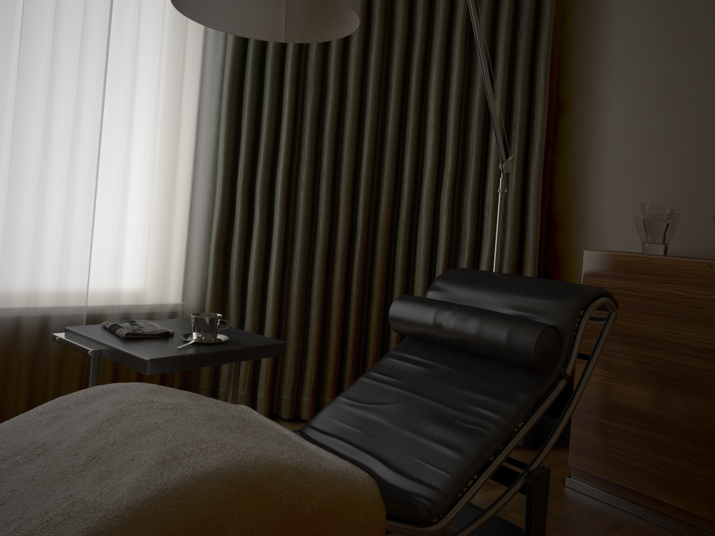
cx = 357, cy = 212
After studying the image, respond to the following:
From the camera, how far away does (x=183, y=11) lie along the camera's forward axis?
153cm

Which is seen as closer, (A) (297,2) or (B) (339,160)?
(A) (297,2)

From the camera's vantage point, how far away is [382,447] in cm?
160

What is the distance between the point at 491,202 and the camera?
9.05 ft

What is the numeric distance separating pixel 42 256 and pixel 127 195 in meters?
0.42

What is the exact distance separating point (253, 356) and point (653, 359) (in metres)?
1.35

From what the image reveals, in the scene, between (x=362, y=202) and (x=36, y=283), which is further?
(x=362, y=202)

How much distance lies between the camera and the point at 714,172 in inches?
94.6

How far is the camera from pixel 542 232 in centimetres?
296

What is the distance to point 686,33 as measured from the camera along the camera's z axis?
252 centimetres

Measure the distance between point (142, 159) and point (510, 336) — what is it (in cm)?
186

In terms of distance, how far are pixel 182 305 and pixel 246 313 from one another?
30cm

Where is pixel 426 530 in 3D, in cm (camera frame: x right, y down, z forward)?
(15, 68, 133)

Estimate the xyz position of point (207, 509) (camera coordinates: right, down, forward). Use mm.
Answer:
(-235, 467, 968)

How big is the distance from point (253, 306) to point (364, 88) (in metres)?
1.14

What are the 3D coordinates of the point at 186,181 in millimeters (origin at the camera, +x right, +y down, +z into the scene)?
(-807, -148, 2904)

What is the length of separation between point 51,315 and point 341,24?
1783 mm

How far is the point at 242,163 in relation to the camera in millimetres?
2854

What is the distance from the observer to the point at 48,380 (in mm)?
2516

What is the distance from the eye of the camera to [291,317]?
281cm

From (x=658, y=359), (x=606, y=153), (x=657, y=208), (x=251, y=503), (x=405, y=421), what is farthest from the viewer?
(x=606, y=153)

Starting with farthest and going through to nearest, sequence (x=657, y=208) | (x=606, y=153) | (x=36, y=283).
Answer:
1. (x=606, y=153)
2. (x=36, y=283)
3. (x=657, y=208)

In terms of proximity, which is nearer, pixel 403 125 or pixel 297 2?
pixel 297 2
